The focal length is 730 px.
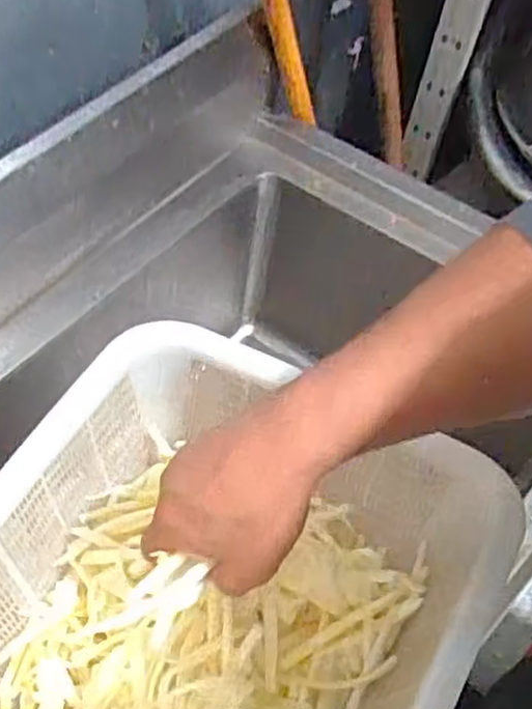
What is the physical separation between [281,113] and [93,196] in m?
0.271

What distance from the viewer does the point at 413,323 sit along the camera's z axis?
413 mm

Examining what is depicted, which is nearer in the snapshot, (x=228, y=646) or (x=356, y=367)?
(x=356, y=367)

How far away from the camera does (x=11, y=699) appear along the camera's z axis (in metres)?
0.474

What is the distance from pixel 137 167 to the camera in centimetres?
79.8

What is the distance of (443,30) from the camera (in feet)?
3.574

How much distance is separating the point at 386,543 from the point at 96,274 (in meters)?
0.427

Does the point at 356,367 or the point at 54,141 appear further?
the point at 54,141

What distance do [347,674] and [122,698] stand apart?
0.510ft

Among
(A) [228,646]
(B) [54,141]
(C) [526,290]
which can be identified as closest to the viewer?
(C) [526,290]

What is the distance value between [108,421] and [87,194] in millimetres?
298

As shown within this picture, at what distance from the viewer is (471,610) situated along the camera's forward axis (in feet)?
1.402

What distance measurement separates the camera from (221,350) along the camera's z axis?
54.6 centimetres

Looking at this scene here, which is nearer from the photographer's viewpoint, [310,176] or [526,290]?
[526,290]

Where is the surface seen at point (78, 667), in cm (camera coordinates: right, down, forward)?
(-13.2, 22.2, 47.9)

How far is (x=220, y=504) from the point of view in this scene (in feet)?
1.301

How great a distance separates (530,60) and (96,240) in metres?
0.677

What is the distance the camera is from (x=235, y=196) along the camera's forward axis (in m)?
0.884

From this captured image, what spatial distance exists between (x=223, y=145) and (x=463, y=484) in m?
0.552

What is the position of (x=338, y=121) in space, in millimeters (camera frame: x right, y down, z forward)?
(95, -322, 1213)

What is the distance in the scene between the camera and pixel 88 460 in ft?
1.711

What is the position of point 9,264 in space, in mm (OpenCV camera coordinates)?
(-246, -83, 710)

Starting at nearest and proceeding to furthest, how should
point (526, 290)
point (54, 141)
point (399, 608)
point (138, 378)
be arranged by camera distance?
point (526, 290)
point (399, 608)
point (138, 378)
point (54, 141)
